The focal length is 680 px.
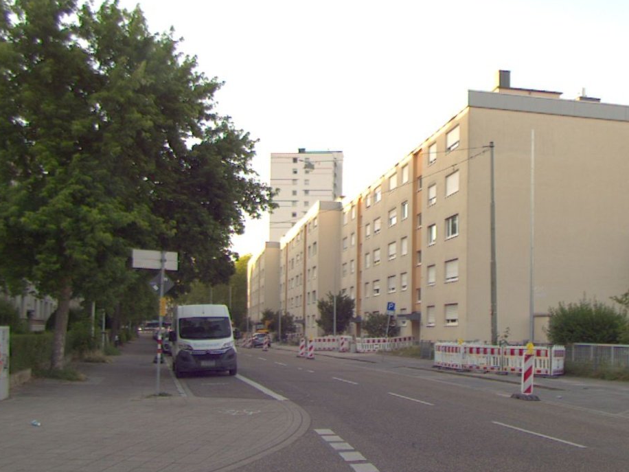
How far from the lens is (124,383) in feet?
61.2

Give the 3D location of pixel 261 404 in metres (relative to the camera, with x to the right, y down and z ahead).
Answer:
(-1.05, 3.21, 13.23)

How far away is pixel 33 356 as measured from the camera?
68.6 ft

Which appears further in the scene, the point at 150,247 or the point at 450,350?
the point at 450,350

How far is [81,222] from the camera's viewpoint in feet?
57.5

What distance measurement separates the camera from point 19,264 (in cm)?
1880

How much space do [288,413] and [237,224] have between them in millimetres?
12068

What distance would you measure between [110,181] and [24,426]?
974 centimetres

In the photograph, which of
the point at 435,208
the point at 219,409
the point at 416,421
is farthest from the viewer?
the point at 435,208

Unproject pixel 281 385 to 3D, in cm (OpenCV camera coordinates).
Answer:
(-86, 380, 1767)

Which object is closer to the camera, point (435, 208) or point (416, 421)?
point (416, 421)

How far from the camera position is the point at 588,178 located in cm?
4336

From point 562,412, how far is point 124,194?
42.3 feet

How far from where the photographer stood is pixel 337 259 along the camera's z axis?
7760 centimetres

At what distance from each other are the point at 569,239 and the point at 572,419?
106 feet

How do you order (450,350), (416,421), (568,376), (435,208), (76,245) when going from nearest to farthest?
1. (416,421)
2. (76,245)
3. (568,376)
4. (450,350)
5. (435,208)

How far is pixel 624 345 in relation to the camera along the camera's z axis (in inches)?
951

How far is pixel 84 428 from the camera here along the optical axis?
9.97 meters

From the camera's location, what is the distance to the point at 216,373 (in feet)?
74.0

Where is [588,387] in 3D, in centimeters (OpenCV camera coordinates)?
(779, 413, 1857)

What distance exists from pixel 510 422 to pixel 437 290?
34023 millimetres

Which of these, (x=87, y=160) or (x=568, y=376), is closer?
(x=87, y=160)

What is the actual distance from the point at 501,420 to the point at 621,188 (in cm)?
3635
